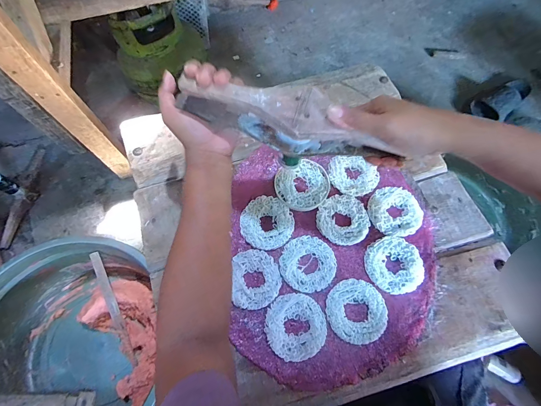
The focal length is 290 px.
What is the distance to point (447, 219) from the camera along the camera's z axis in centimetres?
45.1

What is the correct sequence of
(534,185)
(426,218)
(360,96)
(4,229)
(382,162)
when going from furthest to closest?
1. (4,229)
2. (360,96)
3. (426,218)
4. (382,162)
5. (534,185)

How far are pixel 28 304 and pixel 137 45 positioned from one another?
0.692m

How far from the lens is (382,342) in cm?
37.5

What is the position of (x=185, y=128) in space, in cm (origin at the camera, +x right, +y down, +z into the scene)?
(-10.1, -8.9, 34.3)

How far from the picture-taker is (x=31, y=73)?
0.509 meters

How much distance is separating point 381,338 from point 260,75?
3.021 feet

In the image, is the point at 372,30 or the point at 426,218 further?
the point at 372,30

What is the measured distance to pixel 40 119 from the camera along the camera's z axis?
0.750m

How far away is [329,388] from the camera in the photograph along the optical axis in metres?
0.359

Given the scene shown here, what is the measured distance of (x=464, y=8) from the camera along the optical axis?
1161 mm

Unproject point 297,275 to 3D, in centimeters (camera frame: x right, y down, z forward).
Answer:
(3.9, 10.2, 40.7)

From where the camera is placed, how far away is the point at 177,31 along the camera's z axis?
0.792 m

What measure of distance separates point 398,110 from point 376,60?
34.49 inches

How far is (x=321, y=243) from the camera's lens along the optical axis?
1.405 feet

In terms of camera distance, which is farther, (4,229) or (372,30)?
(372,30)

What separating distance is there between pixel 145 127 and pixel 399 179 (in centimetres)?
45.1

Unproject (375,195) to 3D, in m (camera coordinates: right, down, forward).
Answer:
(0.168, -0.012, 0.457)

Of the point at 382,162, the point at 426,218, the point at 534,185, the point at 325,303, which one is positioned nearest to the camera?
the point at 534,185

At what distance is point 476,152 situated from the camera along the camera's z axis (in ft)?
0.917

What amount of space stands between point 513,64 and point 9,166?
173.2 cm

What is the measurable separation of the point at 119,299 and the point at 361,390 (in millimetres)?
534
